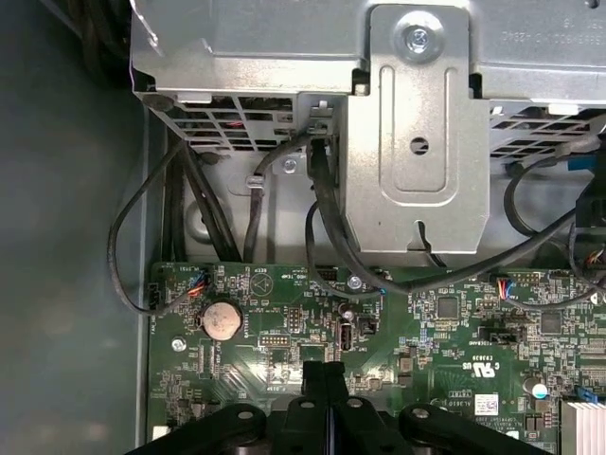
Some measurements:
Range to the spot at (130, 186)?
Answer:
18.1 cm
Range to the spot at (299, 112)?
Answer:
14.6 cm
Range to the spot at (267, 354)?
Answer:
20.3 cm
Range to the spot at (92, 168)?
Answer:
14.7 cm
